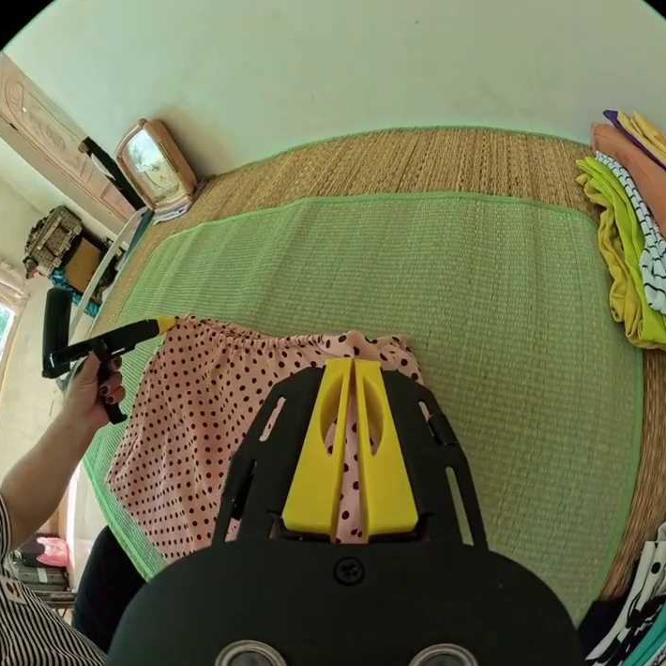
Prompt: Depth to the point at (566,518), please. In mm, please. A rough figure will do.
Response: 126 mm.

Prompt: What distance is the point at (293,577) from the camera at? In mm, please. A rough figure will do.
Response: 38 mm.

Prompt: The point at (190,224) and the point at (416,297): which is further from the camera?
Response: The point at (190,224).

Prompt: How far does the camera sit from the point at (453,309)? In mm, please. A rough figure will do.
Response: 259 mm.

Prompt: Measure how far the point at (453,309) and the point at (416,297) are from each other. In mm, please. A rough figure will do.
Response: 44 mm.

